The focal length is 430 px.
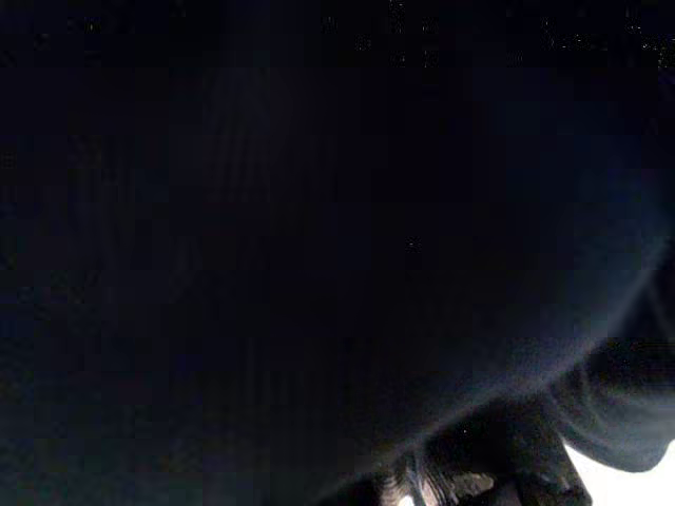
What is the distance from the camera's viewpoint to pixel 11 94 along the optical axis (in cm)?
6.5

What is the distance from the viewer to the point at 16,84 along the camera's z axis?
0.065m

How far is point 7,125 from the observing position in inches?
2.53

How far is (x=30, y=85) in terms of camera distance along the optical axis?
2.56 inches
